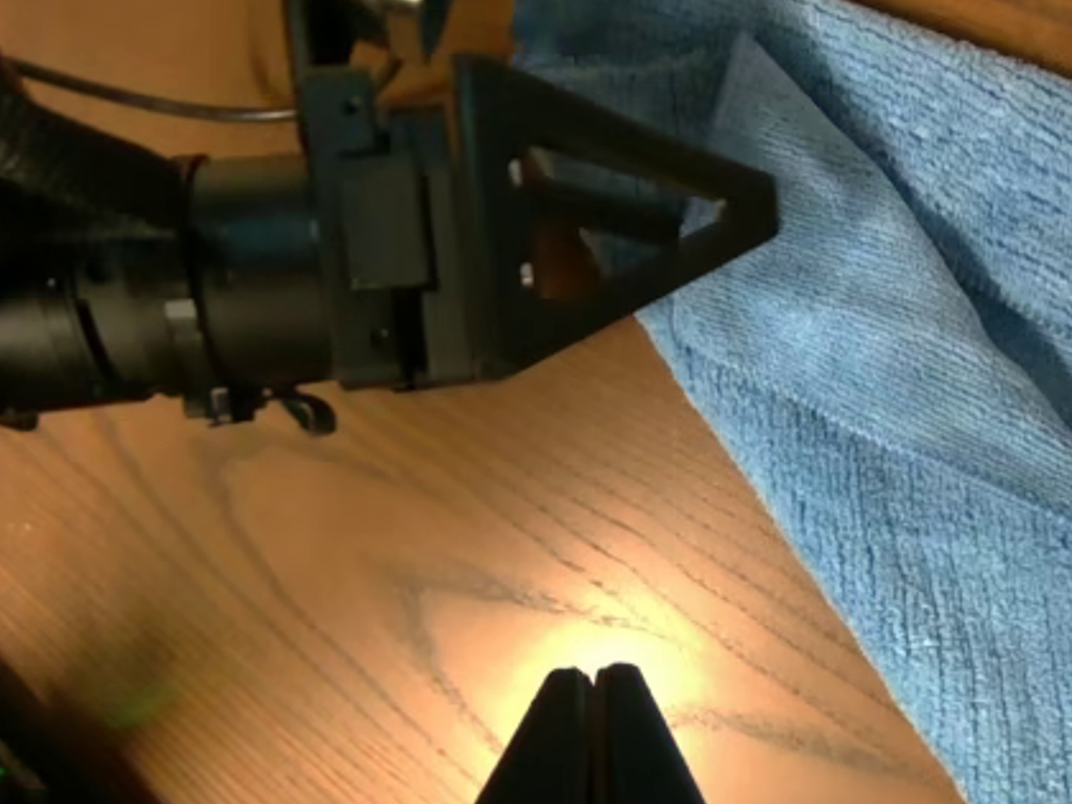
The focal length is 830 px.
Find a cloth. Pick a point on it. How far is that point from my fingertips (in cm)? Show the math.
Where the fingertips would meet: pixel (585, 731), depth: about 9.5 cm
Cloth: pixel (1045, 368), depth: about 21.7 cm
Ahead = object depth - fingertip depth = 21.7 - 9.5 = 12.2 cm
Right of the fingertips: about 12.1 cm
Down from the fingertips: about -5.0 cm
Total distance = sqrt(ahead^2 + right^2 + down^2) = sqrt(12.2^2 + 12.1^2 + (-5.0)^2) = 17.9 cm
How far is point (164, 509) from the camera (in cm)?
36.2
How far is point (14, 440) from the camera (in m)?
0.41
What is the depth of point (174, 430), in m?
0.36
